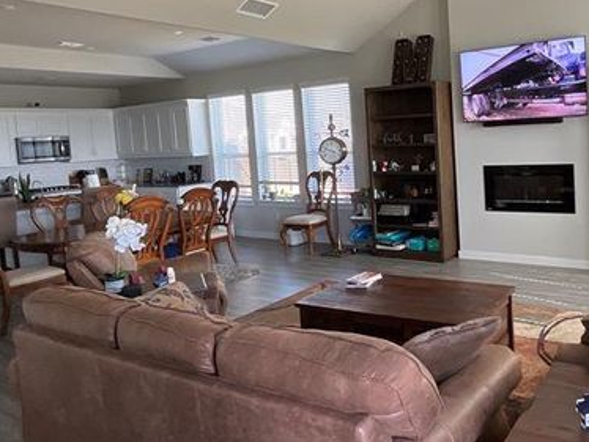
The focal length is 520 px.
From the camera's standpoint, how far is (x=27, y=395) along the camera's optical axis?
2616 millimetres

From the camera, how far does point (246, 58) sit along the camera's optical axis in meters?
7.70

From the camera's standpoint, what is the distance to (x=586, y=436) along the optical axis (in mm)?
1318

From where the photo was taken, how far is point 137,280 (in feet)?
11.4

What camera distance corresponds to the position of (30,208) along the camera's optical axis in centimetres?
646

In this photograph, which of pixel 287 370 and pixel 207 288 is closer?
pixel 287 370

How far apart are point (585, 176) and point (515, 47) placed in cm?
150

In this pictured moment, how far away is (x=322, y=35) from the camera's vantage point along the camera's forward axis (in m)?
6.07

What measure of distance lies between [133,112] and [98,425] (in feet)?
25.9

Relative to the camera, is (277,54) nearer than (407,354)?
No

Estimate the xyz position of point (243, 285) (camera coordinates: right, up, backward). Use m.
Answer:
(-0.45, -0.64, -5.83)

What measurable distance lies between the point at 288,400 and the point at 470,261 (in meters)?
4.52

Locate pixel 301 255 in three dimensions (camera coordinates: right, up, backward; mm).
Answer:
(164, -414, -6928)

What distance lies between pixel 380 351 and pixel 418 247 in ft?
15.7

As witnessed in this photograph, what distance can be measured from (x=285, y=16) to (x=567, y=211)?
3.60 meters

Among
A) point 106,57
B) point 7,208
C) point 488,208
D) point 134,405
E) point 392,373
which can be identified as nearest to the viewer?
point 392,373

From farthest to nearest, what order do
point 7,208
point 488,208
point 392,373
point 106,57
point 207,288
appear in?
1. point 106,57
2. point 7,208
3. point 488,208
4. point 207,288
5. point 392,373

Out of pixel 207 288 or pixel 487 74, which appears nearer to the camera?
pixel 207 288

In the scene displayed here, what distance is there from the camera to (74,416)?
7.73 ft

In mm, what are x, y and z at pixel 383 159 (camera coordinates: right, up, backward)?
(1139, 774, -6450)

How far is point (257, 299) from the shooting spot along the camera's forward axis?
527 centimetres

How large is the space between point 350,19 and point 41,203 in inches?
148

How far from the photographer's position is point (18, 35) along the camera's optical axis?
248 inches
